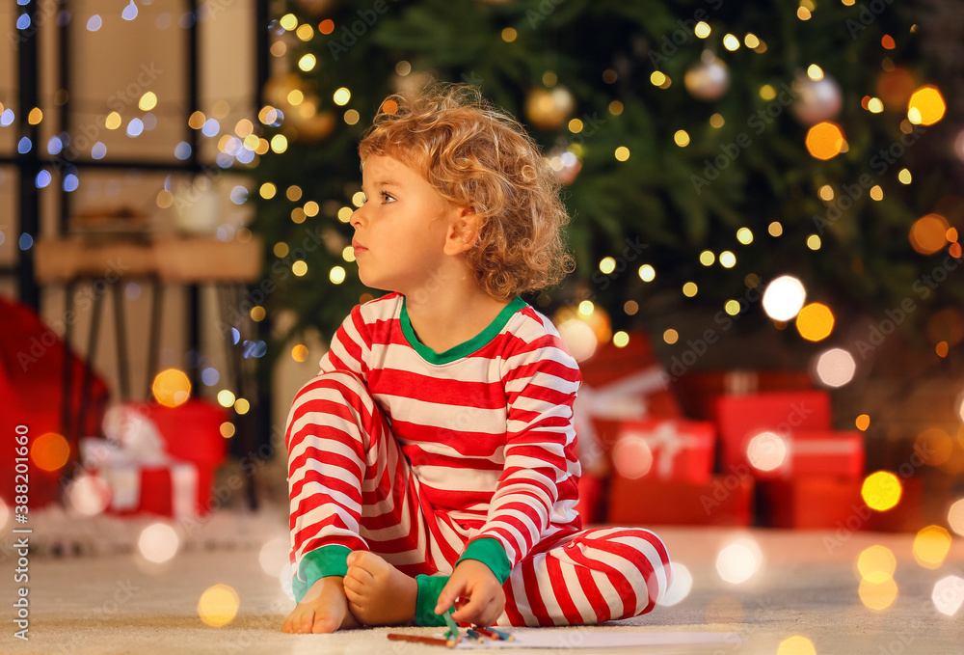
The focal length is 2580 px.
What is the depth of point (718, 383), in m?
4.961
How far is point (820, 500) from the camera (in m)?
4.737
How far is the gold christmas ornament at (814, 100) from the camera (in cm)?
474.7
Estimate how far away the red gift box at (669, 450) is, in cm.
477.8
